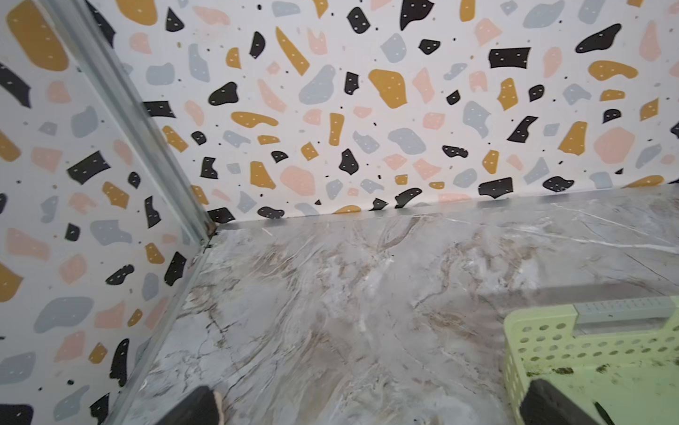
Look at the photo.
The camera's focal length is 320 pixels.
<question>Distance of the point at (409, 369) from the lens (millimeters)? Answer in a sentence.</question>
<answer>From where the picture was taken, the point at (409, 369) is about 332 millimetres away.</answer>
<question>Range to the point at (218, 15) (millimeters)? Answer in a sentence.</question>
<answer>In camera coordinates, the point at (218, 15) has a depth of 412 millimetres.</answer>
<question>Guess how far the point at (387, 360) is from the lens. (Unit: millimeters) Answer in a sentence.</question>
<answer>The distance from the camera to the point at (387, 360) is 345 millimetres.</answer>
